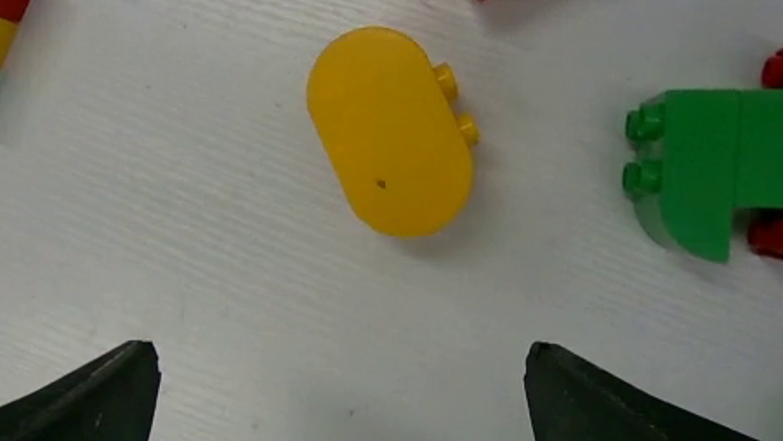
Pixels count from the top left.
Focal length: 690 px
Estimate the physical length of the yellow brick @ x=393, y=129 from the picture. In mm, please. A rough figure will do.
63
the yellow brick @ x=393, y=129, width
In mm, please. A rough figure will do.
39
